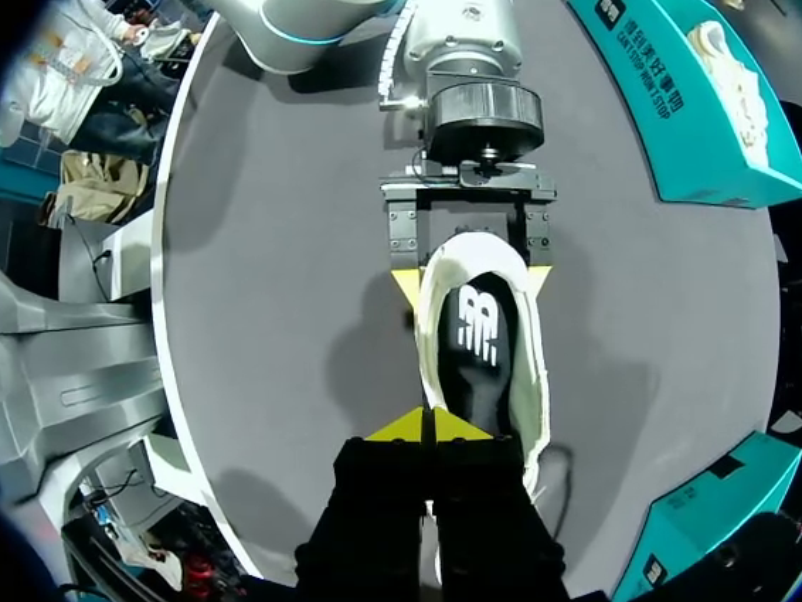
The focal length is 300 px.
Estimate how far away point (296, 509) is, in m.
0.272
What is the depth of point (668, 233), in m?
0.258
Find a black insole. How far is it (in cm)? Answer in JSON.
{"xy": [476, 327], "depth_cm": 21.9}
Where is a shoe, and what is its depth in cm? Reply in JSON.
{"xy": [483, 371], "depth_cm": 22.0}
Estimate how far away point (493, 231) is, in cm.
26.5
